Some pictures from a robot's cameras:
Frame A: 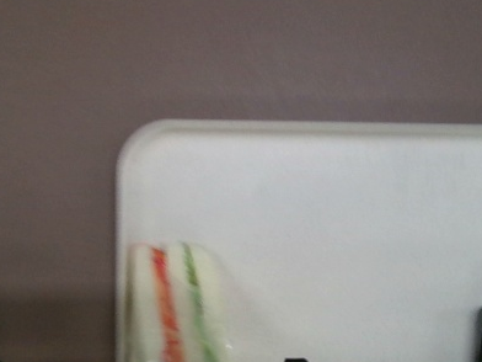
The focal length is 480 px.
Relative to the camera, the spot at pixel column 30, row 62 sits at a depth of 30.1 centimetres.
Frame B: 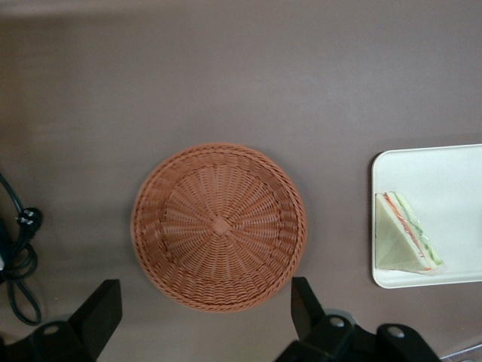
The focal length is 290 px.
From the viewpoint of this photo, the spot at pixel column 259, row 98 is 51.7 centimetres away.
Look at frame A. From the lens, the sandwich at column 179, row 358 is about 27.4 centimetres away.
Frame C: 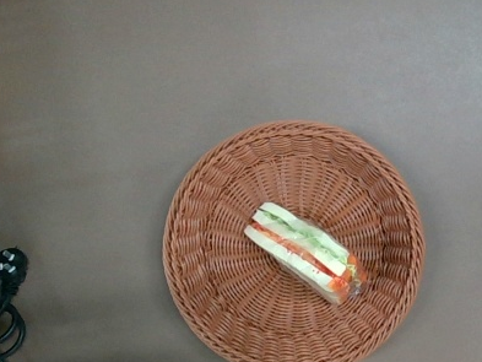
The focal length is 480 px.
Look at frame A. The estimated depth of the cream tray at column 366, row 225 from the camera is 32.4 centimetres.
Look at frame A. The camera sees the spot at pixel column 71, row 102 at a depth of 30.3 centimetres.
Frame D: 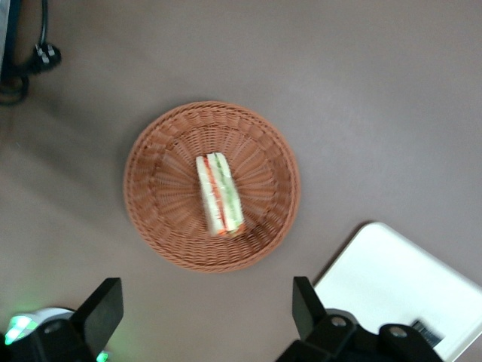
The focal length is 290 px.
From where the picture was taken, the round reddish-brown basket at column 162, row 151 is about 50.7 centimetres away.
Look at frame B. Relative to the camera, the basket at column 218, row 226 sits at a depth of 53.4 centimetres.
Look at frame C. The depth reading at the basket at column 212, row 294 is 57.5 centimetres.
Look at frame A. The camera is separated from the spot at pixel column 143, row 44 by 31.1 centimetres.
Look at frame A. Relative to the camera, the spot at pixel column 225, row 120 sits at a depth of 31.6 centimetres.
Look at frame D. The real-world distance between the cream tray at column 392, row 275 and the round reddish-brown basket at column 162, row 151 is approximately 52.0 centimetres.
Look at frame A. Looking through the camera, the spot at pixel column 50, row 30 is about 30.3 centimetres away.
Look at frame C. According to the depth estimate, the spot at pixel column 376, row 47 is 56.6 centimetres from the camera.
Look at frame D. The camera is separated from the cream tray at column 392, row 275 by 59.9 centimetres.
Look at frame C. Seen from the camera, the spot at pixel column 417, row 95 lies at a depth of 56.2 centimetres.
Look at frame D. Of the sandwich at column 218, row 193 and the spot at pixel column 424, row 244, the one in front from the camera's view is the sandwich at column 218, row 193.
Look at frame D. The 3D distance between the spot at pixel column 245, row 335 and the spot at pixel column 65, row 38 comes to 65.0 centimetres.
